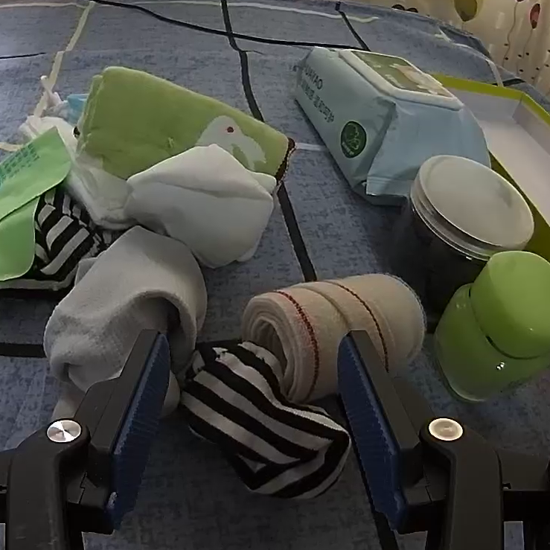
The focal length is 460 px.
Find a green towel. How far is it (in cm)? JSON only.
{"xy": [171, 120], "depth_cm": 23.0}
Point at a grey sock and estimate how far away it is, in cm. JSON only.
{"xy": [133, 304], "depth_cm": 15.3}
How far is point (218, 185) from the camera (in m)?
0.194
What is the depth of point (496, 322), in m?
0.167
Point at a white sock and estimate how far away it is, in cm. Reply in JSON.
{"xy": [208, 203], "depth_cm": 19.6}
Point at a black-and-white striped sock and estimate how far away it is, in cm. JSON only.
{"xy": [264, 427], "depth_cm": 14.2}
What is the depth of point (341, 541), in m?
0.141
